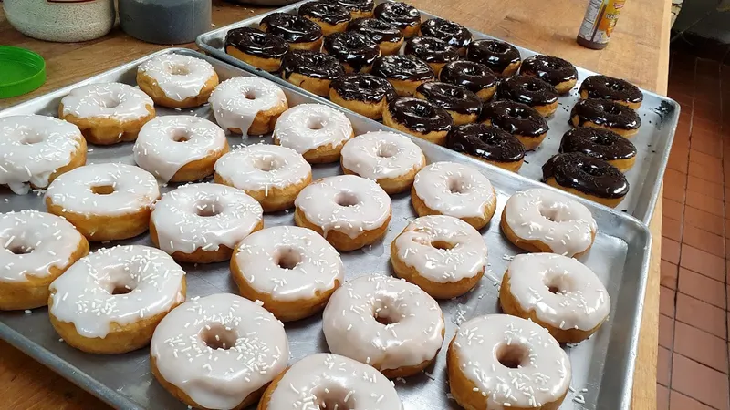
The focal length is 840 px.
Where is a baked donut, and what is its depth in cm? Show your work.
Pixel: (114, 298)
Edges: (52, 323), (183, 271)
Apparent size = √((183 − 52)² + (323 − 271)²) = 141 px
Actual size ≈ 9.5 cm
Distance from the camera = focal length × actual size / apparent size = 840 × 9.5 / 141 = 56.6 cm
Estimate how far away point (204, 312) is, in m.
0.561
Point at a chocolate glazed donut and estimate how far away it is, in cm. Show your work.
Pixel: (586, 178)
Edges: (543, 165), (628, 191)
Apparent size = √((628 − 543)² + (191 − 165)²) = 89 px
Actual size ≈ 8.1 cm
Distance from the camera = focal length × actual size / apparent size = 840 × 8.1 / 89 = 76.4 cm
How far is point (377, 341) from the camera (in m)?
0.567
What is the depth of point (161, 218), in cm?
62.9
